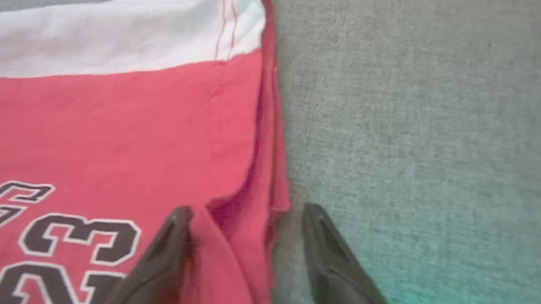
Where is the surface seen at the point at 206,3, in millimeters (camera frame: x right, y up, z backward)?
(-27, 61, -143)

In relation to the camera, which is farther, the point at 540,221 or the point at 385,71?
the point at 385,71

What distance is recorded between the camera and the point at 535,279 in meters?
0.09

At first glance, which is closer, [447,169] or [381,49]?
[447,169]

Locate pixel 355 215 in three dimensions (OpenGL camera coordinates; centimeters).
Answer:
(2.4, -1.8, -9.7)

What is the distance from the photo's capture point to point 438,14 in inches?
5.33

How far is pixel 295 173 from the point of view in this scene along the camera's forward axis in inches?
4.18

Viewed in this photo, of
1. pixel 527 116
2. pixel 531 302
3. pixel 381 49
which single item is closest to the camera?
pixel 531 302

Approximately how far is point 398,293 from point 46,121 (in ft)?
0.44

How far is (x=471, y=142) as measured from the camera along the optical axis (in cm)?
10.5

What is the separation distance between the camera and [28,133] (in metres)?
0.12

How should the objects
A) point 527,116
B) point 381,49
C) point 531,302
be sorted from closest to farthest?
point 531,302 < point 527,116 < point 381,49

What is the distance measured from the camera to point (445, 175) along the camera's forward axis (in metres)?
0.10

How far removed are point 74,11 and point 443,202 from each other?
159mm

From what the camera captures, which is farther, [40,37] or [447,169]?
[40,37]

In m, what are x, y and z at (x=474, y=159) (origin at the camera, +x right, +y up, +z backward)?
(0.059, -0.002, -0.102)

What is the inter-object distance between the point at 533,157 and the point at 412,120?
0.03 m

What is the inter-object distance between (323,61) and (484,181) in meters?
0.07

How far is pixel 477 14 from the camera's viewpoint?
0.438 feet

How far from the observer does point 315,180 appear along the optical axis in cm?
10.4

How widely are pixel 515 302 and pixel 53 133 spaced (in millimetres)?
154

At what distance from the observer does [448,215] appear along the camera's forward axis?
0.10 metres

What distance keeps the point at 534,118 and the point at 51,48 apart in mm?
180
